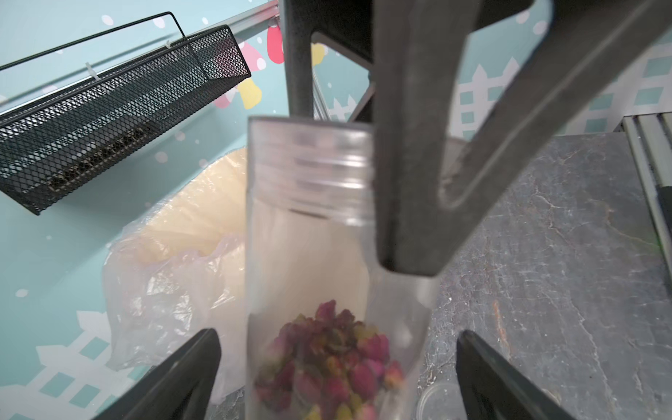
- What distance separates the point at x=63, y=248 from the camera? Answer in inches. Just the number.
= 16
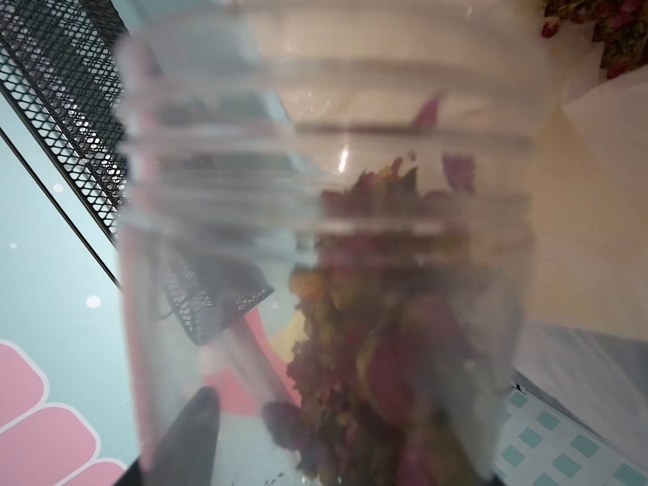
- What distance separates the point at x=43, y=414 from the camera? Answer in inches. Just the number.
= 14
